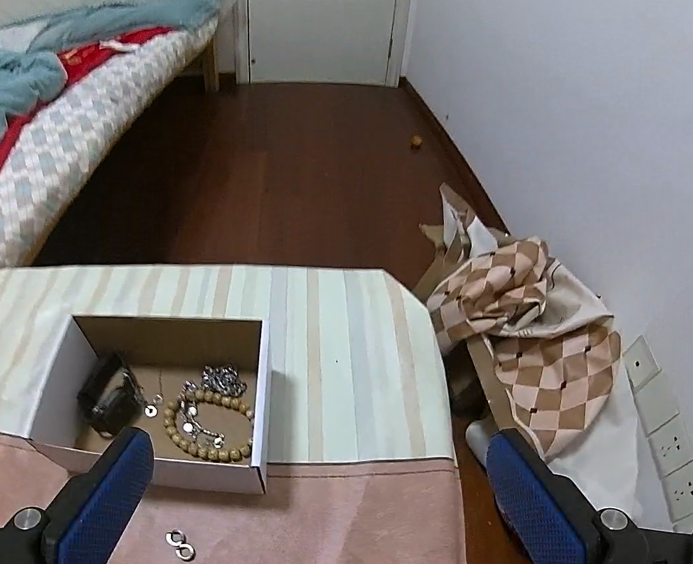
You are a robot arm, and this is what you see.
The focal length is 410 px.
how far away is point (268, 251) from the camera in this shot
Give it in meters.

1.123

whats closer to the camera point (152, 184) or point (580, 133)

point (580, 133)

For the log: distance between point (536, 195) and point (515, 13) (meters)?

0.575

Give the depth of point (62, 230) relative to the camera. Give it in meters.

1.112

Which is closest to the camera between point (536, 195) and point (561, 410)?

point (561, 410)

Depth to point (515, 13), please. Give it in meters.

0.960

